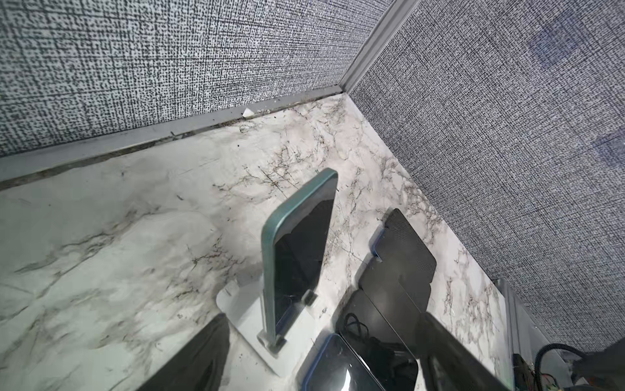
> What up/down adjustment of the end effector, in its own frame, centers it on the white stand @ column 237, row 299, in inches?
Down by 3.9 in.
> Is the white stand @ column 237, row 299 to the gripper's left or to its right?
Left.
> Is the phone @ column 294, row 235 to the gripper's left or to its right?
Left.
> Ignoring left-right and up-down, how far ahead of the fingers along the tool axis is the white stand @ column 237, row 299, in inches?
3.9 in.
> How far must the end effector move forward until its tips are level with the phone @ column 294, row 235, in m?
0.043 m.
